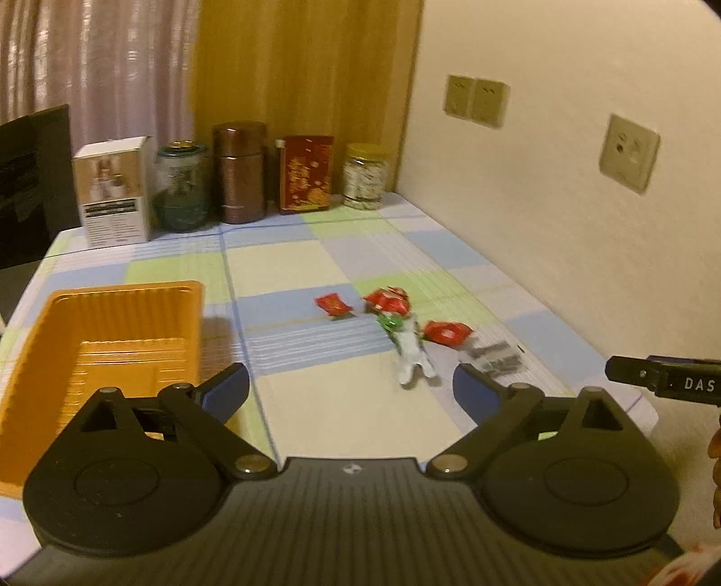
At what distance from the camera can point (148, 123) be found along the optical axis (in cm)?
114.0

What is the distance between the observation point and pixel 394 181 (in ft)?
2.867

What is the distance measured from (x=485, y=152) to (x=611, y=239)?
299mm

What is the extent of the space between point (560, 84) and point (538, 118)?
0.075 metres

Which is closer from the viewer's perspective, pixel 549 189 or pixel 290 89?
pixel 549 189

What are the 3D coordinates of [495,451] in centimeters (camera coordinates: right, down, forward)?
(3.2, 3.7, 6.3)

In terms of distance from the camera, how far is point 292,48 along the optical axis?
57.4 centimetres

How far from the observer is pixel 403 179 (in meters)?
0.849

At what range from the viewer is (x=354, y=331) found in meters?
0.421

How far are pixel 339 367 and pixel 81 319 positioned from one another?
0.328m

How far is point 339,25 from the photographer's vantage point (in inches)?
22.64

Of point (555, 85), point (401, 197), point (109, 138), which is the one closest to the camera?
point (555, 85)

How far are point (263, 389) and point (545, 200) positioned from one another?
1.659 ft

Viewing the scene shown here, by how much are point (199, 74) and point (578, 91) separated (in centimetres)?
68.2

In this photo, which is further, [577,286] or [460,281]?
[460,281]

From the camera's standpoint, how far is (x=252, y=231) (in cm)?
62.1

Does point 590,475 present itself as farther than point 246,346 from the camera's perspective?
No

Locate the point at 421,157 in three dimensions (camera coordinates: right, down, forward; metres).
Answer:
(0.168, -0.310, 0.765)

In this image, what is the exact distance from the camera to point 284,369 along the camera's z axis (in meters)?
0.357

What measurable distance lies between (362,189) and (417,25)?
0.454 metres

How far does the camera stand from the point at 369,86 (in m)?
0.693

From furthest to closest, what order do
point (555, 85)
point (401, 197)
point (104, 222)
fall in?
1. point (401, 197)
2. point (104, 222)
3. point (555, 85)

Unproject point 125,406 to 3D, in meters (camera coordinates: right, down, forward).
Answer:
(-0.063, 0.034, 0.074)
